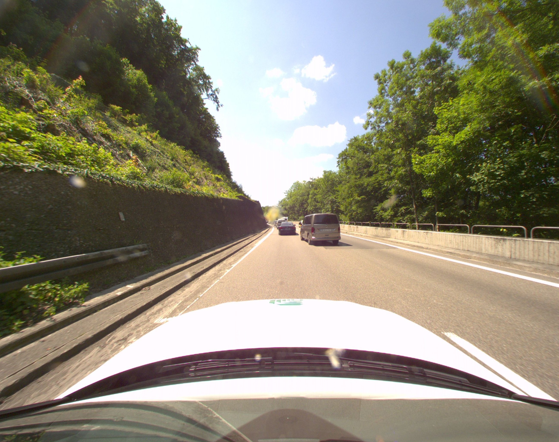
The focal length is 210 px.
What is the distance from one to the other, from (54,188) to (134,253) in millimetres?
1952

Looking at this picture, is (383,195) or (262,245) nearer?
(262,245)

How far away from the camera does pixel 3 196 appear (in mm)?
3756

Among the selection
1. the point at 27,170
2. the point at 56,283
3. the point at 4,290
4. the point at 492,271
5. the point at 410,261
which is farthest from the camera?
the point at 410,261

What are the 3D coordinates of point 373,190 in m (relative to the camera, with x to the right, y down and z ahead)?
(13.52, -4.34, 31.24)

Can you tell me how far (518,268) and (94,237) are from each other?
11.2 metres

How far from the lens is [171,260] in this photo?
21.9ft

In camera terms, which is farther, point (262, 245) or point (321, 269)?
point (262, 245)

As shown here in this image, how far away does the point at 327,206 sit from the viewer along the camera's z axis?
51533mm

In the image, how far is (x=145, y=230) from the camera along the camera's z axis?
600cm

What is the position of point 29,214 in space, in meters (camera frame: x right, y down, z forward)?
(-4.65, -0.10, 3.82)

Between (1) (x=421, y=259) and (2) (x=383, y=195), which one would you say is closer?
(1) (x=421, y=259)

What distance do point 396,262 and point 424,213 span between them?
643 inches

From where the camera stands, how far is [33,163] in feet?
14.5

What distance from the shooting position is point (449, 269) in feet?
20.5

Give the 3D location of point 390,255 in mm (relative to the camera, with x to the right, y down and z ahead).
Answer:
(4463, 1492, 8754)

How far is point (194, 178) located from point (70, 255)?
20.5 metres

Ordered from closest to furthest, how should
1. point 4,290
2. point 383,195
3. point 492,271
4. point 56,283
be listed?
point 4,290
point 56,283
point 492,271
point 383,195

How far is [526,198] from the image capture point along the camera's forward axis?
33.4ft

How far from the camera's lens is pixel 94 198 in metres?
4.69

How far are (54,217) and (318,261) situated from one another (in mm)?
6952

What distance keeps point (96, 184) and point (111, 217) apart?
2.62 ft

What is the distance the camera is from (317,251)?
993cm
